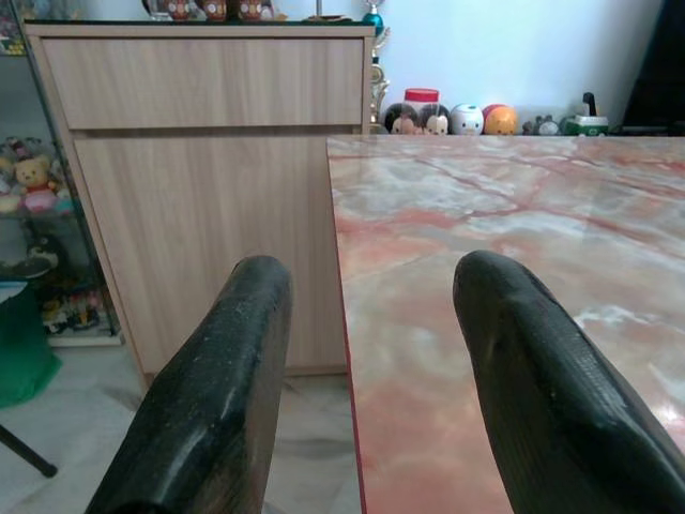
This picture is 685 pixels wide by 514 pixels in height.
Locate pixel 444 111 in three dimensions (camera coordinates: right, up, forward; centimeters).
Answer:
(30.4, 44.0, 133.8)

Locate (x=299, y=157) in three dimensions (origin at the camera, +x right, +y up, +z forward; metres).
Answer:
(-0.095, 0.193, 0.871)

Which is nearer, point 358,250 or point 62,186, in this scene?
point 358,250

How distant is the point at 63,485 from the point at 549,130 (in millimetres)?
1655

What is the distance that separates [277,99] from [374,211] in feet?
1.543

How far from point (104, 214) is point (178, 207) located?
6.16 inches

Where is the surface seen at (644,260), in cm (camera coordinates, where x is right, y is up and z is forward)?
(24.9, -0.6, 35.9)

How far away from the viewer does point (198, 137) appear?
0.840m

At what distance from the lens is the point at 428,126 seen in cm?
128.4

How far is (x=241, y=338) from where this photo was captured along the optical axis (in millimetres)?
68

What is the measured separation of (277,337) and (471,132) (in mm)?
1380

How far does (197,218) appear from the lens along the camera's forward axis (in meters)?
0.920

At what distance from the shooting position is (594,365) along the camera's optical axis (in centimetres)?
6.3

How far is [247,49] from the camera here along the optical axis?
76.8cm

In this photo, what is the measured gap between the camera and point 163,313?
1.035m

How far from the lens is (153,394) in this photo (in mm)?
61

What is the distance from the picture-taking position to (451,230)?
40.5cm

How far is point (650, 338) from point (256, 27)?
748 mm

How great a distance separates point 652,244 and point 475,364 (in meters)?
0.382

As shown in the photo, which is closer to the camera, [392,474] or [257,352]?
[257,352]

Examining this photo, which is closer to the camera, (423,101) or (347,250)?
(347,250)

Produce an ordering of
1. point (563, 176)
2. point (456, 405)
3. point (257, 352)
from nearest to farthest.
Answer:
1. point (257, 352)
2. point (456, 405)
3. point (563, 176)

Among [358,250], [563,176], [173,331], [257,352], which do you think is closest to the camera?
[257,352]
